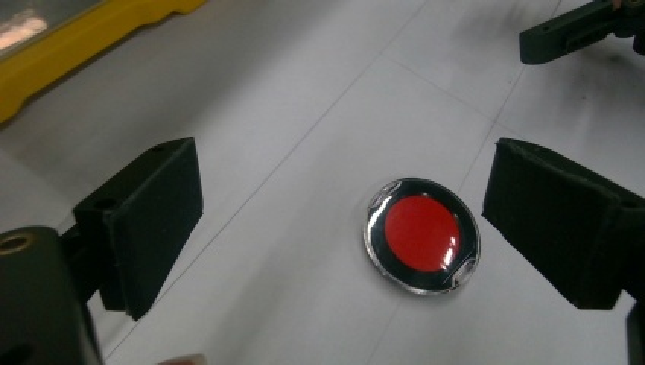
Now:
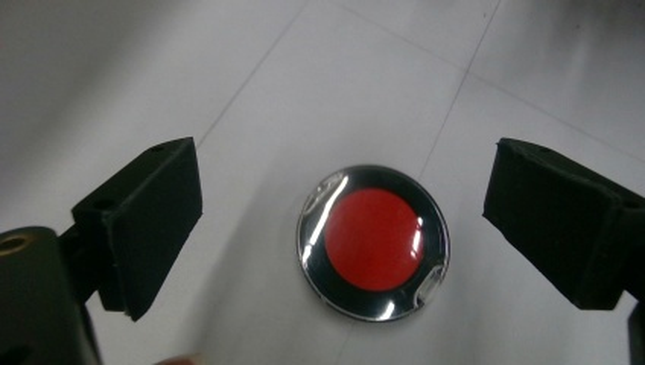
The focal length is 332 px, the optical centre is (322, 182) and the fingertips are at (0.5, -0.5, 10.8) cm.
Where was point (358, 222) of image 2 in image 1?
[411, 218]
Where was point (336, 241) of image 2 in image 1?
[394, 230]
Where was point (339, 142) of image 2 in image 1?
[395, 161]
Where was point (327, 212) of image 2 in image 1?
[387, 208]
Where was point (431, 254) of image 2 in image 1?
[466, 248]
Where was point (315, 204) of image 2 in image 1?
[378, 202]
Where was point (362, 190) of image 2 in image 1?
[414, 196]
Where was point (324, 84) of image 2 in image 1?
[385, 119]
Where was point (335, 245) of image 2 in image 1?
[392, 233]
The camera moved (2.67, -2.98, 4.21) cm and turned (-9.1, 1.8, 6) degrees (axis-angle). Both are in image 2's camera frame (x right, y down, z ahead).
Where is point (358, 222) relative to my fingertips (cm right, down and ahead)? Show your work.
In image 1: (411, 218)
Lens distortion: small
With the camera's turn undone = (411, 218) rotated by (9.1, -1.8, -6) degrees = (400, 156)
Parallax in y = 156 − 222 = -66 px
Pixels from centre = 156 − 182 = -26 px
Depth = (focal length × move down − pixels from centre × move ahead) ÷ parallax = (332 × (-2.98) − (-26) × 4.21) ÷ (-66) = (-989.36 − (-109.46)) ÷ (-66) = -879.9 ÷ (-66) = 13.3 cm
Right of the camera = (x − centre x) × depth ÷ focal length = (358 − 322) × 13.3 ÷ 332 = 1.4 cm
Down from the camera = (y − centre y) × depth ÷ focal length = (222 − 182) × 13.3 ÷ 332 = 1.6 cm
Offset = (right, down, depth) − fingertips = (1.4, 1.6, 13.3) − (0.5, -0.5, 10.8) = (0.9, 2.1, 2.5) cm
Is that point where the fingertips would close? no
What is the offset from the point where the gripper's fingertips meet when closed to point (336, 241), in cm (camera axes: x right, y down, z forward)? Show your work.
In image 1: (394, 230)
Lens distortion: small
With the camera's turn undone = (394, 230) rotated by (9.1, -1.8, -6) degrees = (384, 170)
Parallax in y = 170 − 241 = -71 px
Pixels from centre = 170 − 182 = -12 px
Depth = (focal length × move down − pixels from centre × move ahead) ÷ parallax = (332 × (-2.98) − (-12) × 4.21) ÷ (-71) = (-989.36 − (-50.52)) ÷ (-71) = -938.84 ÷ (-71) = 13.2 cm
Right of the camera = (x − centre x) × depth ÷ focal length = (336 − 322) × 13.2 ÷ 332 = 0.6 cm
Down from the camera = (y − centre y) × depth ÷ focal length = (241 − 182) × 13.2 ÷ 332 = 2.3 cm
Offset = (right, down, depth) − fingertips = (0.6, 2.3, 13.2) − (0.5, -0.5, 10.8) = (0.1, 2.8, 2.4) cm
Is that point where the fingertips would close? no
